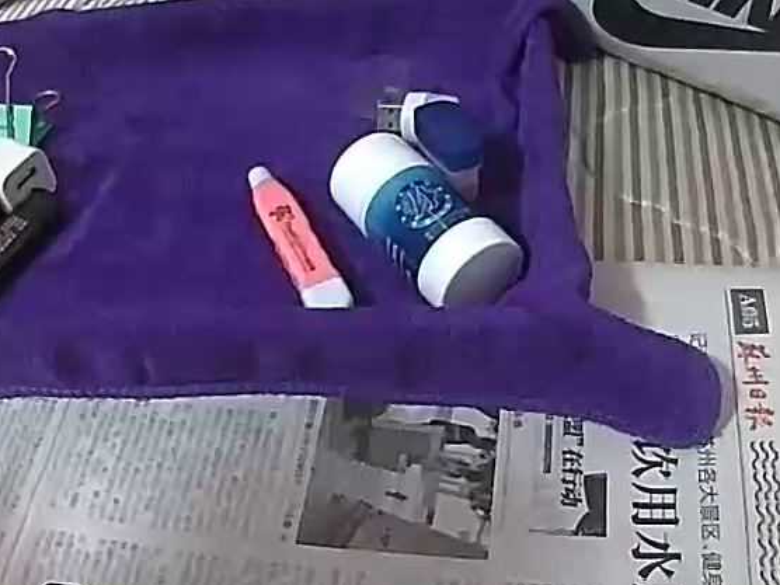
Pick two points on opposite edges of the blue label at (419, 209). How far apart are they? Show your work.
True size ≈ 3.2 cm
Opposite edges: (383, 246), (447, 182)
Size in the image = √((447 − 383)² + (246 − 182)²) = 91 px
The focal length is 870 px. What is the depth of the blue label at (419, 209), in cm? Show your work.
Depth = focal length × true size ÷ size in the image = 870 × 3.2 ÷ 91 = 30.6 cm
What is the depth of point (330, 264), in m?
0.31
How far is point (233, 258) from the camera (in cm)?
32.9
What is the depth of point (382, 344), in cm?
26.8
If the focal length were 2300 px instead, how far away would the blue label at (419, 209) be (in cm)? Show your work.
Depth = focal length × true size ÷ size in the image = 2300 × 3.2 ÷ 91 = 80.9 cm
